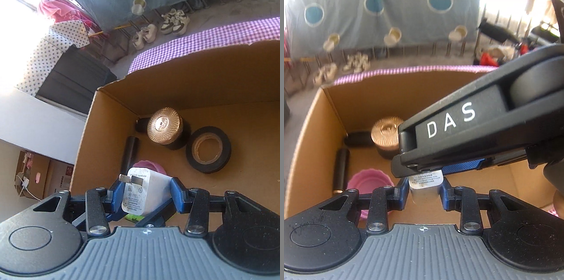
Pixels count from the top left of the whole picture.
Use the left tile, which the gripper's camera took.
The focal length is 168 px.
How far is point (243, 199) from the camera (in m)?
0.074
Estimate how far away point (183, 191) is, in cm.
10.0
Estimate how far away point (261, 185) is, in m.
0.170
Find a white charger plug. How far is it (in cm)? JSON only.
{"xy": [140, 194], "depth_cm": 11.3}
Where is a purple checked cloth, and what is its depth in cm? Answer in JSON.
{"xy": [204, 35], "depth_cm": 30.9}
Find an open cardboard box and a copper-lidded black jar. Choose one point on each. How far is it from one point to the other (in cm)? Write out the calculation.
Open cardboard box: at (193, 83), depth: about 20.3 cm
Copper-lidded black jar: at (164, 129), depth: about 23.9 cm
Gap across the image: about 6.8 cm
Depth gap = 23.9 - 20.3 = 3.6 cm
Distance = sqrt(gap across the image^2 + depth gap^2) = sqrt(6.8^2 + 3.6^2) = 7.7 cm
